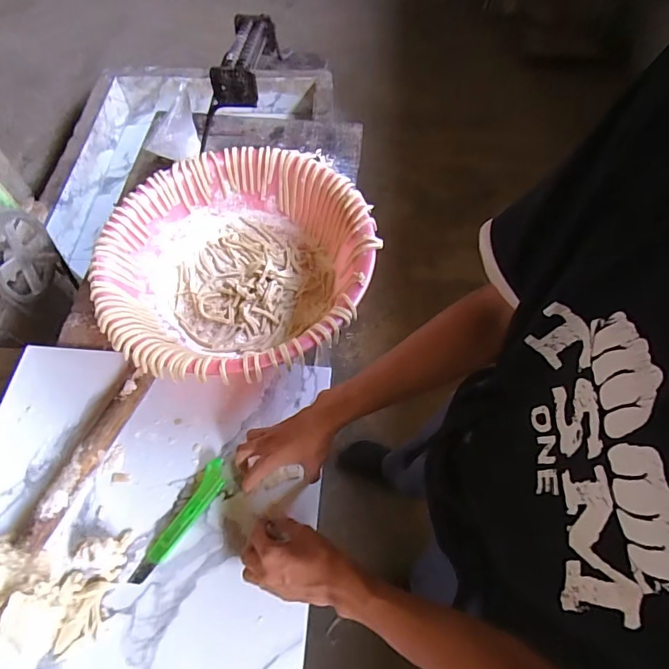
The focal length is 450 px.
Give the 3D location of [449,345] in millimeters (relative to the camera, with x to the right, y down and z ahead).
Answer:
(122, 11, 480)

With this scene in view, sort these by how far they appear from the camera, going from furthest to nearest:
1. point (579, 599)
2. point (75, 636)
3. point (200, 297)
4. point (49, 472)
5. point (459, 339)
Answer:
point (200, 297), point (49, 472), point (75, 636), point (459, 339), point (579, 599)

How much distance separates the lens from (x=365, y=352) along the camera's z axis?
1726mm

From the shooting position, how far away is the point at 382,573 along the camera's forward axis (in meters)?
1.194

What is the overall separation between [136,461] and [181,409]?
0.304 feet

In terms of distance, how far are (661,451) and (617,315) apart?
91 mm

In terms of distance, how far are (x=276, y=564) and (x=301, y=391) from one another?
249 mm

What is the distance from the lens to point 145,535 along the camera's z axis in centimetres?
59.7

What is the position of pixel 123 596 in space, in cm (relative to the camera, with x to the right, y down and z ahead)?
(-26.3, 32.5, 56.4)

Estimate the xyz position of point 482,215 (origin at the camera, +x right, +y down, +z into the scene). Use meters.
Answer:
(0.660, -0.531, 1.993)

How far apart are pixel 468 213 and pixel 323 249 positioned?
4.475ft

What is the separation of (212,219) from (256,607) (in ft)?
2.057

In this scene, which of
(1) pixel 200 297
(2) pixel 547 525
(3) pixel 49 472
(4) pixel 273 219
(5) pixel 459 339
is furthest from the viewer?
(4) pixel 273 219

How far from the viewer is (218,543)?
0.588 metres

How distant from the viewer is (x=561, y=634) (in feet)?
1.008

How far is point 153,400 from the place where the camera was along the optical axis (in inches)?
26.39

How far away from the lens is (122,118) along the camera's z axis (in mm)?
2208

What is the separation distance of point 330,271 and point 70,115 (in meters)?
2.281

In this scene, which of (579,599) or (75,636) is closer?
(579,599)

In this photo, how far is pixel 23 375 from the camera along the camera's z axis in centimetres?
70.6

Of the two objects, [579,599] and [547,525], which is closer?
[579,599]

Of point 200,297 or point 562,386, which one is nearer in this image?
point 562,386

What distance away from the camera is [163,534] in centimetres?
59.3
